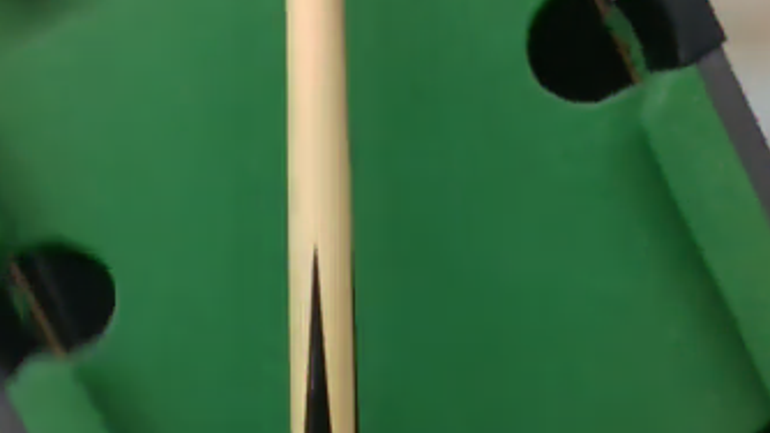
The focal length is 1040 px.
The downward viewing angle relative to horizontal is 84°.
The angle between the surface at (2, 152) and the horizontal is 7°.
